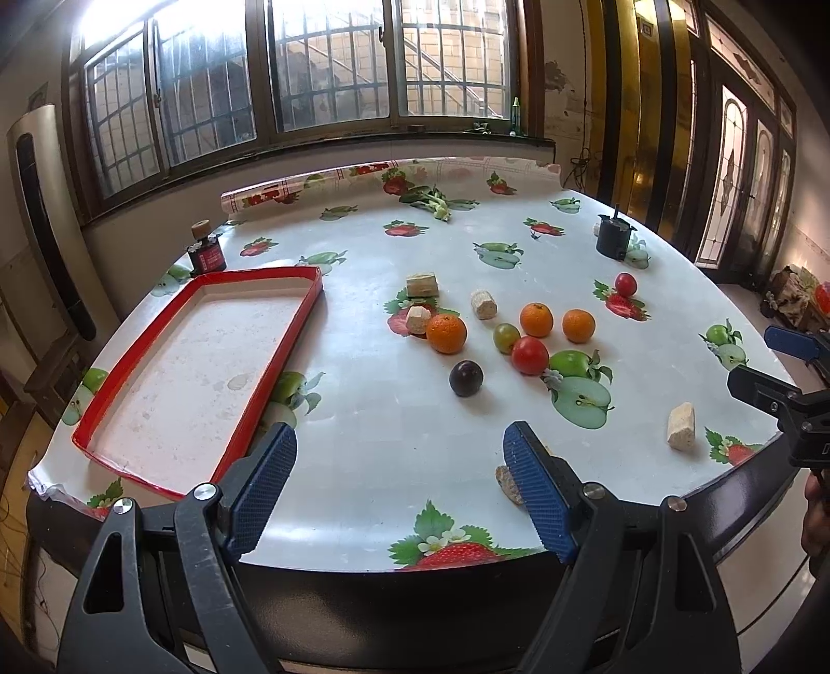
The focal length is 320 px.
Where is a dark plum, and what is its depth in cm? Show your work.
Location: (466, 378)
Edges: (450, 386), (482, 370)
Size in the image = √((482 − 450)² + (386 − 370)²) = 36 px
True size ≈ 2.8 cm
Distance = focal length × true size ÷ size in the image = 320 × 2.8 ÷ 36 = 24.9 cm
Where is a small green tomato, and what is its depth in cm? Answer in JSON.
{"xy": [506, 337], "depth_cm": 27.5}
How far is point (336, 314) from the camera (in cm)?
34.6
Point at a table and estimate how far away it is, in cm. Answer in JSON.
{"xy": [363, 440], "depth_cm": 22.3}
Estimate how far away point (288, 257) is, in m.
0.48
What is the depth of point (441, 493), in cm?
18.8
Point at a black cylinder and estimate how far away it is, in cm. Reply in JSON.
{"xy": [613, 236], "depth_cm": 41.7}
